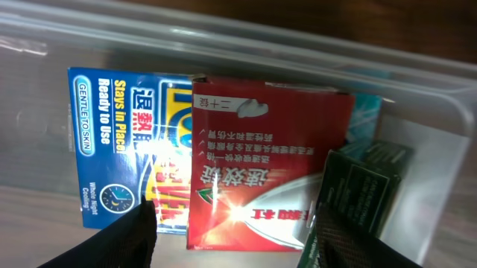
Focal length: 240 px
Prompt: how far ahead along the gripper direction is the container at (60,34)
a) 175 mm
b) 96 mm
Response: b)

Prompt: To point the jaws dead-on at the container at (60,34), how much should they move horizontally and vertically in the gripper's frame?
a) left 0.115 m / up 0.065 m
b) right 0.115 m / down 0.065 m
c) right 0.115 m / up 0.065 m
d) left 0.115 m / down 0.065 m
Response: a)

